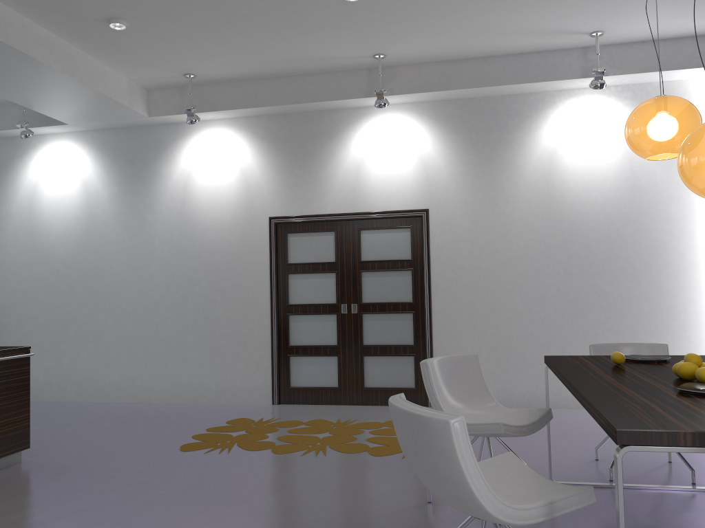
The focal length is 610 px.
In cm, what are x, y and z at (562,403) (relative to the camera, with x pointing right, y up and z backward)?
(208, -138, -605)

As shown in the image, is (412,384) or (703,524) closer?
(703,524)

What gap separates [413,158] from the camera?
6.45 meters

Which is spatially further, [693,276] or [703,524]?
[693,276]

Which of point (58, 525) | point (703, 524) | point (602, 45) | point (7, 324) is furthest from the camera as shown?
point (7, 324)

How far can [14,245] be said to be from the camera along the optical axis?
741cm

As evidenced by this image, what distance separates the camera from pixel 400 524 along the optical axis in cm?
314

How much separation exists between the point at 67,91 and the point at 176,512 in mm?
4288

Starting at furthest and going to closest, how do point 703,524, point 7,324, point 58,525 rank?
point 7,324 > point 58,525 > point 703,524

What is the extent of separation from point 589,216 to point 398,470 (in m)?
3.40

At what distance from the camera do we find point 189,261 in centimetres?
693

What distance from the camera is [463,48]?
581 centimetres

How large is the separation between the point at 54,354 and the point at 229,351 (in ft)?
7.28

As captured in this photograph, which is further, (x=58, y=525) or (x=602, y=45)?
(x=602, y=45)

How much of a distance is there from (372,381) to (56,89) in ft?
14.0

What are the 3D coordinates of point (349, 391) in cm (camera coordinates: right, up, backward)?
(-3, -136, -651)

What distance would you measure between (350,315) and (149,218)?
8.59ft

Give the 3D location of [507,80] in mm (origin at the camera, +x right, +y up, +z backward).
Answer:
(1524, 1807, -5992)

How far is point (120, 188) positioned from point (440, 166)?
371cm

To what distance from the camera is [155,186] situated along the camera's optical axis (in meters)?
7.06

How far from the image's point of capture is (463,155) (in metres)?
6.34

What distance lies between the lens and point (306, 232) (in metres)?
6.69

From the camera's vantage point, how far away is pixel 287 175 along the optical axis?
6.73 metres
